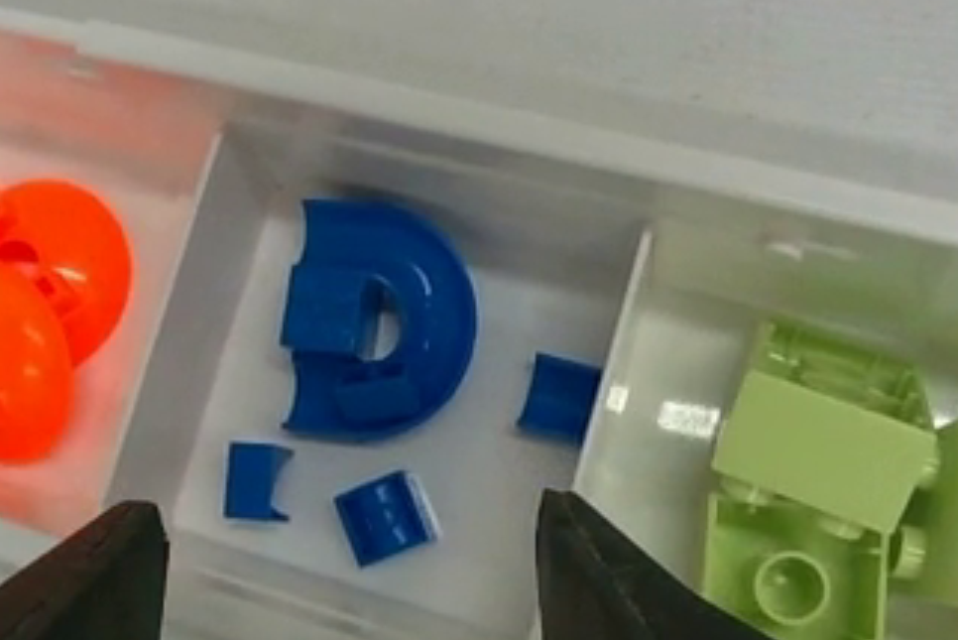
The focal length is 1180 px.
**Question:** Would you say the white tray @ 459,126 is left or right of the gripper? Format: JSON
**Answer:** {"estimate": "right"}

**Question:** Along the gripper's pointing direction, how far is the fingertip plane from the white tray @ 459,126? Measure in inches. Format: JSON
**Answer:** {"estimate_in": 3.1}

